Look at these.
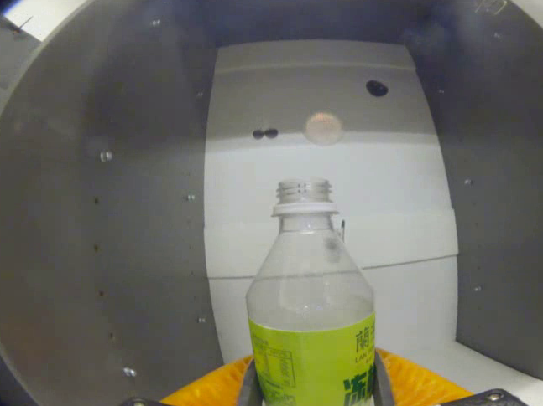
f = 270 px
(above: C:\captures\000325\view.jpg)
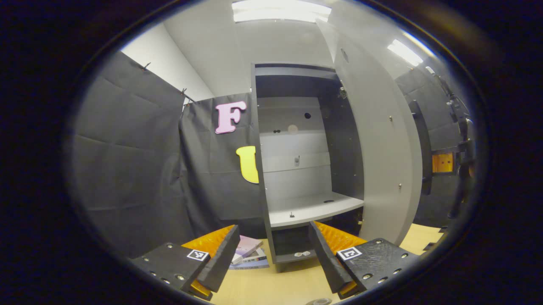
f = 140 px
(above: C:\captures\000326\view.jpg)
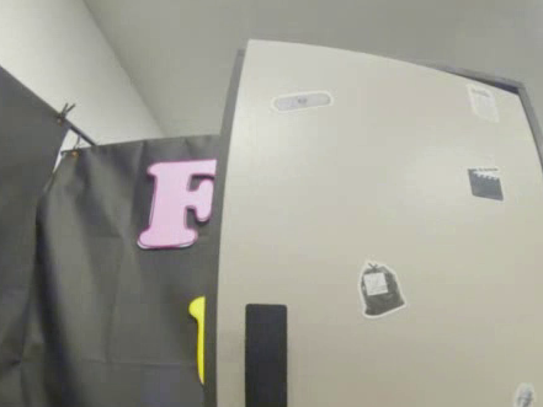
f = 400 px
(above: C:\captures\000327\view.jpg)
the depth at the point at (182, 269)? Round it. 1.07 m
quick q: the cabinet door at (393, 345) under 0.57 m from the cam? yes
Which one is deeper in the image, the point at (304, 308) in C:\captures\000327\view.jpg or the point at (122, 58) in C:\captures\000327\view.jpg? the point at (122, 58) in C:\captures\000327\view.jpg
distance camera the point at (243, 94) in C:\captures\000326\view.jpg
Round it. 1.23 m
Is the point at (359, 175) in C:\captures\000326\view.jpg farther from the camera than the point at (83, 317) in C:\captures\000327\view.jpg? no
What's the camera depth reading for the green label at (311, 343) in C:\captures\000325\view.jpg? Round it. 0.09 m
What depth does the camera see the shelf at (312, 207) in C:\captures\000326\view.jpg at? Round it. 0.48 m
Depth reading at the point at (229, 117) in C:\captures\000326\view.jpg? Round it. 1.14 m
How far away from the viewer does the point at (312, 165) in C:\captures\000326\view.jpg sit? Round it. 0.71 m
